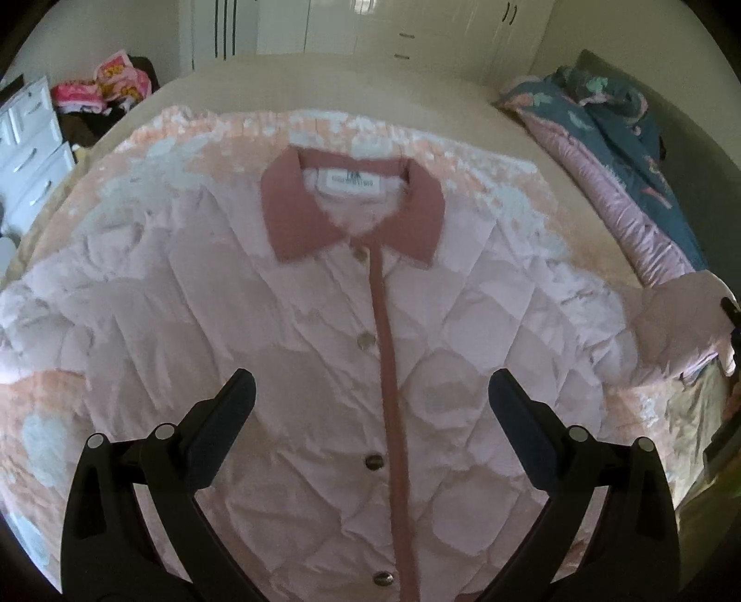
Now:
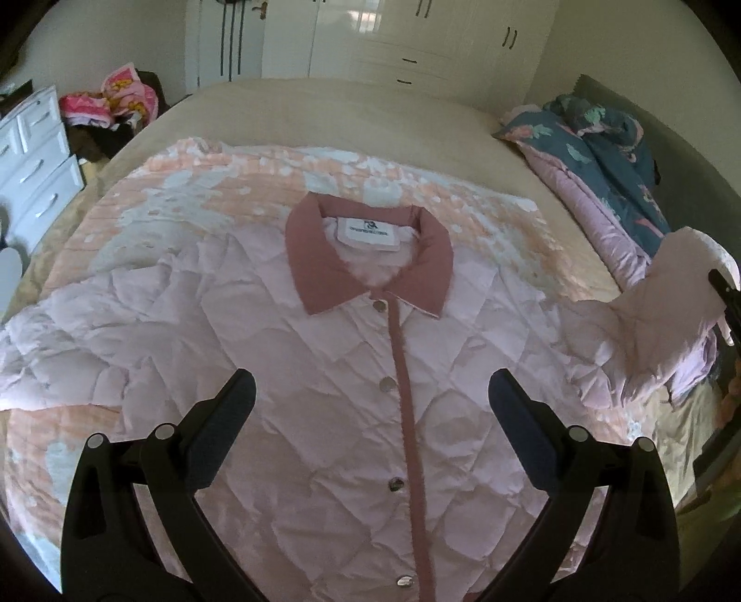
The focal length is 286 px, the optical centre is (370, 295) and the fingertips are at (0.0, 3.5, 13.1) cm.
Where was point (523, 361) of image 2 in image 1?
[527, 319]
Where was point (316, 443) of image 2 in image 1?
[280, 407]
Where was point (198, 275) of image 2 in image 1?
[169, 230]
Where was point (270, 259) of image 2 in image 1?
[244, 211]
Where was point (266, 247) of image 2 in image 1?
[240, 199]
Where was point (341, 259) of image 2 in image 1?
[319, 207]
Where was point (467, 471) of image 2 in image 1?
[461, 446]
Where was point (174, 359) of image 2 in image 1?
[136, 315]
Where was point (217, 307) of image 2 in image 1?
[185, 260]
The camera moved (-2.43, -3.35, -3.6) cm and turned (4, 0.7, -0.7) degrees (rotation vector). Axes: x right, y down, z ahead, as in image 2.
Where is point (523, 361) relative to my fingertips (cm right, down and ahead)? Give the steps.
Match in image 1: (527, 319)
Lens distortion: too large to triangulate
Depth by eye ≈ 29.9 cm
Right of the camera ≈ 18.2 cm
Down from the camera ≈ 7.9 cm
From the fingertips = (right, down, depth) - fingertips = (18.2, 7.9, 29.9) - (0.0, 3.5, 13.1) = (18.2, 4.4, 16.8) cm
Between the fingers? no
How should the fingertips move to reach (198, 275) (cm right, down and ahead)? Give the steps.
Match in image 1: (169, 230)
Lens distortion: too large to triangulate
Depth by eye ≈ 29.5 cm
Right of the camera ≈ -20.4 cm
Down from the camera ≈ -2.3 cm
From the fingertips = (right, down, depth) - fingertips = (-20.4, -2.3, 29.5) - (0.0, 3.5, 13.1) = (-20.4, -5.8, 16.4) cm
Between the fingers? no
